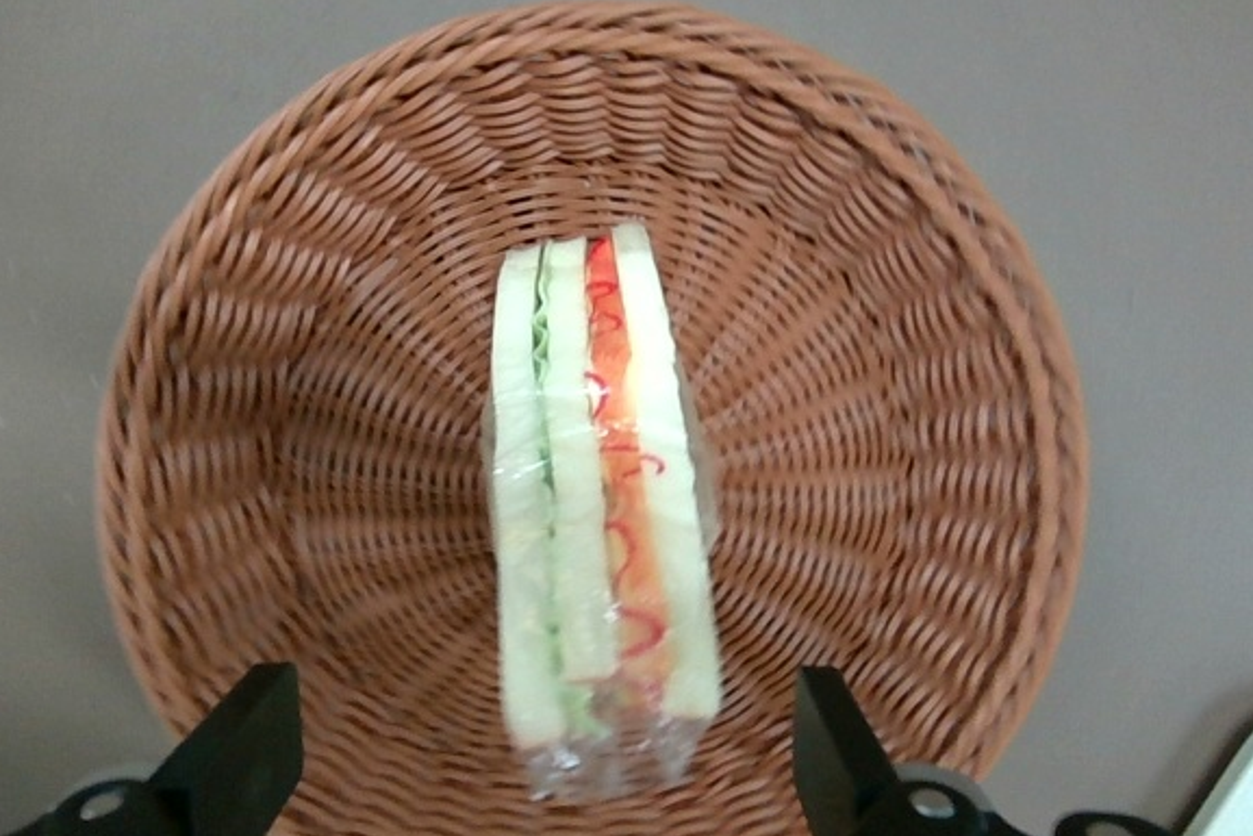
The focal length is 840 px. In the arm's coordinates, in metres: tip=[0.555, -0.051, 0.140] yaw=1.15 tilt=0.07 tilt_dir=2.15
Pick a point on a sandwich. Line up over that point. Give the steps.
Sandwich: pixel (596, 500)
Going straight down, the gripper lands at: (556, 643)
Offset right in the picture ≈ 0.009 m
Offset up in the picture ≈ 0.026 m
Picture right, in the arm's axes = (cos(yaw), sin(yaw)) = (cos(1.15), sin(1.15)) = (0.408, 0.913)
Picture up, in the arm's axes = (-sin(yaw), cos(yaw)) = (-0.913, 0.408)
Move = offset right × picture right + offset up × picture up = 0.009 × (0.408, 0.913) + 0.026 × (-0.913, 0.408) = (-0.020, 0.019) m
New position = tip + move = (0.555, -0.051) + (-0.020, 0.019) = (0.535, -0.032) m
Distance to move = √((-0.020)² + 0.019²) = 0.028 m
Already lined up (within 0.02 m)? 0.028 ≥ 0.02, so no
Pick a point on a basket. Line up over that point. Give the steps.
Basket: pixel (326, 246)
Going straight down, the gripper lands at: (556, 643)
Offset right in the picture ≈ -0.073 m
Offset up in the picture ≈ 0.093 m
Picture right, in the arm's axes = (cos(yaw), sin(yaw)) = (cos(1.15), sin(1.15)) = (0.408, 0.913)
Picture up, in the arm's axes = (-sin(yaw), cos(yaw)) = (-0.913, 0.408)
Move = offset right × picture right + offset up × picture up = -0.073 × (0.408, 0.913) + 0.093 × (-0.913, 0.408) = (-0.115, -0.029) m
New position = tip + move = (0.555, -0.051) + (-0.115, -0.029) = (0.440, -0.080) m
Distance to move = √((-0.115)² + (-0.029)²) = 0.119 m
Already lined up (within 0.02 m)? 0.119 ≥ 0.02, so no
